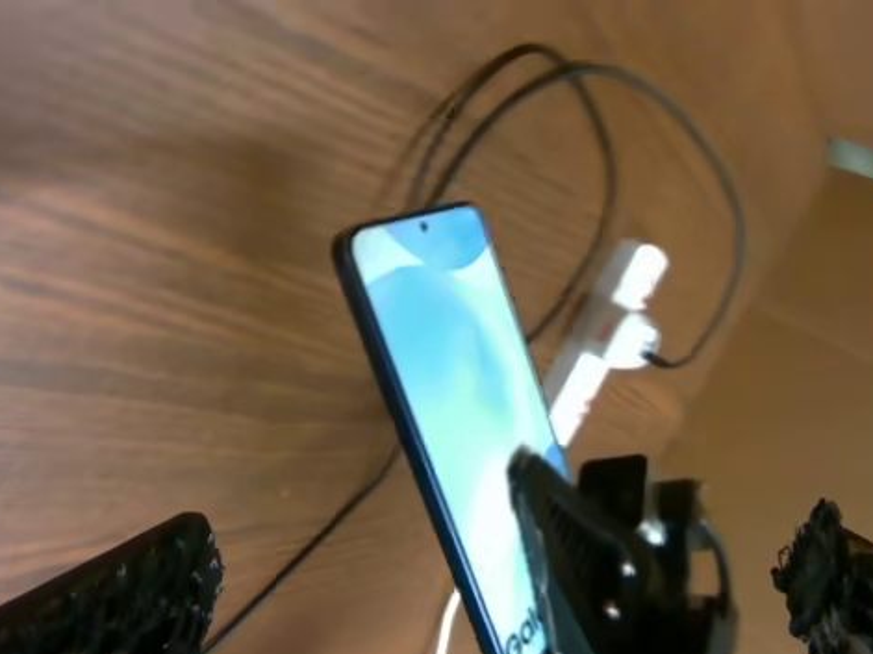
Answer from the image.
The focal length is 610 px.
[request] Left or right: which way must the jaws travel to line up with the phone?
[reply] left
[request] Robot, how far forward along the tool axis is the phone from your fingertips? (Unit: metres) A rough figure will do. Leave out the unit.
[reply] 0.11
